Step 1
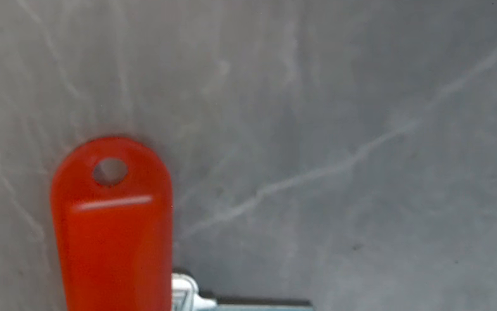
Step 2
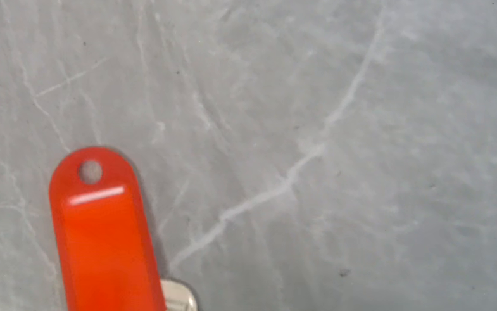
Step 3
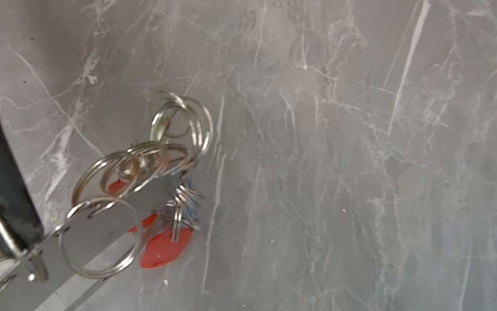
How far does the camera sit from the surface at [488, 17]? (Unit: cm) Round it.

Around 40 centimeters

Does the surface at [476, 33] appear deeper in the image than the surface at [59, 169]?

Yes

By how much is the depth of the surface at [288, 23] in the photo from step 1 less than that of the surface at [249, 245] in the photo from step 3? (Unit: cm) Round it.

20 centimeters

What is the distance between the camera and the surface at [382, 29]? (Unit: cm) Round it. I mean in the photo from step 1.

Around 8 centimeters

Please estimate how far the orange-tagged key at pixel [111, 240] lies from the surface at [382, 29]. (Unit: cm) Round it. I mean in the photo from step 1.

Around 6 centimeters

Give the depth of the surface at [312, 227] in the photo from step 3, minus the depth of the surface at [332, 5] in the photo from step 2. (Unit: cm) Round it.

16 centimeters

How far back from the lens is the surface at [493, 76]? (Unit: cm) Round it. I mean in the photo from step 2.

Around 14 centimeters

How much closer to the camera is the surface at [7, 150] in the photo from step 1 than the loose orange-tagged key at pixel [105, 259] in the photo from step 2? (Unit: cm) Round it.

3 centimeters

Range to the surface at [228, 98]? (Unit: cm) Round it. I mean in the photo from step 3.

Around 30 centimeters

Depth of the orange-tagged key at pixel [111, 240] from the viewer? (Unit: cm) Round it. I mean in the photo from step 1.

Around 7 centimeters

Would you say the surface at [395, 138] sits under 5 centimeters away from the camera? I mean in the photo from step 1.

No

